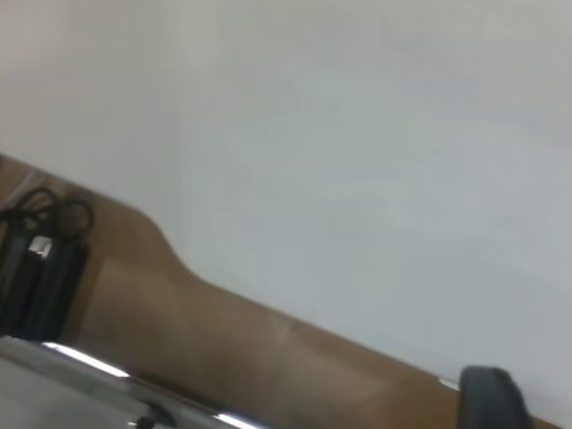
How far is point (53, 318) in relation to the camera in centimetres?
159.0

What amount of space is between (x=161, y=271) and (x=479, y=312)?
122.8 cm

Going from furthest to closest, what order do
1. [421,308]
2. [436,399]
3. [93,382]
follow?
[436,399] → [93,382] → [421,308]

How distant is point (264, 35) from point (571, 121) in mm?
188

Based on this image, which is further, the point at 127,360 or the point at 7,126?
the point at 127,360

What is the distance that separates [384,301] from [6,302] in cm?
129.4

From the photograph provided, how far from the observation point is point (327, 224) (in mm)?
428

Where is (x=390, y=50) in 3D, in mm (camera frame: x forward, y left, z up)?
(442, -63, 98)

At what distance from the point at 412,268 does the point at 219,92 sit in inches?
6.19

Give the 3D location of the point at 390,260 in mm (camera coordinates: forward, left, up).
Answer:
(420, -60, -26)

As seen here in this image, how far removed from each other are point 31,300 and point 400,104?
1.306 meters

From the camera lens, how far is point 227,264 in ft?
1.411

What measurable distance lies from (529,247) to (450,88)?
10.3 centimetres

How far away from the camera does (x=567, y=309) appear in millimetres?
405

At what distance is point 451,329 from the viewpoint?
0.410 metres

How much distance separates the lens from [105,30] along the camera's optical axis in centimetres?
46.5

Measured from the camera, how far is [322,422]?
148.8cm

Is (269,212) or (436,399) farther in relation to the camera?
(436,399)

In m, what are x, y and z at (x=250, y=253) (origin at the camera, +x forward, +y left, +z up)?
(0.430, 0.021, -0.023)

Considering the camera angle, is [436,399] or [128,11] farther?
[436,399]

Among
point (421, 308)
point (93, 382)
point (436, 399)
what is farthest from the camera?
point (436, 399)

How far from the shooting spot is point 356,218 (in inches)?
16.79

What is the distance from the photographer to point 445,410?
1.460 metres
